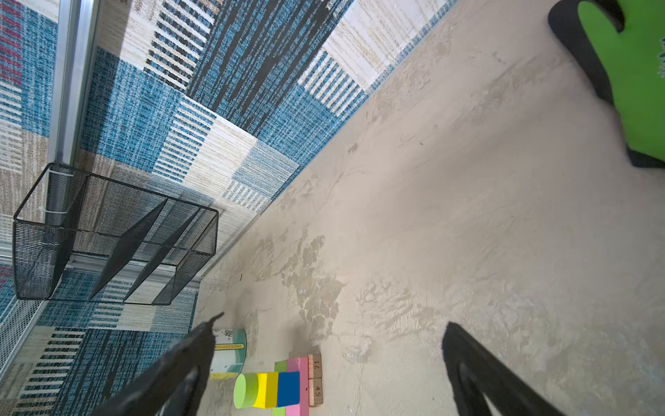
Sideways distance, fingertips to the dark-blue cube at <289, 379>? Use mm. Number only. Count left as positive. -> +44
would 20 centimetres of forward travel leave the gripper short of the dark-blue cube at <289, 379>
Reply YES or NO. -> NO
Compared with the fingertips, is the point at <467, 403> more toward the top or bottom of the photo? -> bottom
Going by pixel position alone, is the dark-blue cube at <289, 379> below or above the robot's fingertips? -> below
